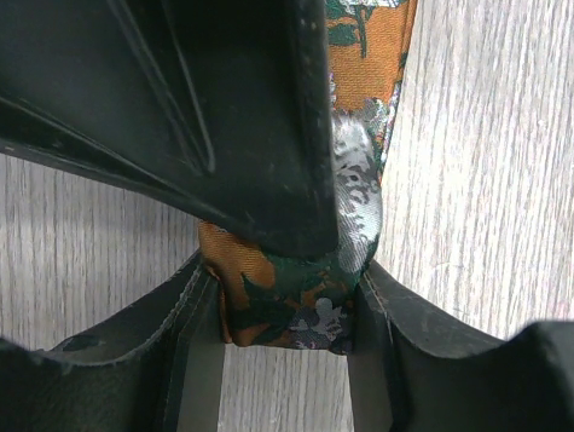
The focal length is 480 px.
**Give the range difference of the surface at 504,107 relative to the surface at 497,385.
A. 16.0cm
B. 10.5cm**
B.

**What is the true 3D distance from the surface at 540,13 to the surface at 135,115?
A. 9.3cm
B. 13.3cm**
B.

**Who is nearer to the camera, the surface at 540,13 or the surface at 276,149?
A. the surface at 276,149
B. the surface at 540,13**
A.

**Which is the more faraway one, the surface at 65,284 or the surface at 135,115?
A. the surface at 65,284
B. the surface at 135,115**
A.

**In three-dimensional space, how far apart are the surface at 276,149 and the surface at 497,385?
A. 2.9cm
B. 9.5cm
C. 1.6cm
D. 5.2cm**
D.

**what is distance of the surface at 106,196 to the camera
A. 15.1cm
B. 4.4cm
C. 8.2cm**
A.

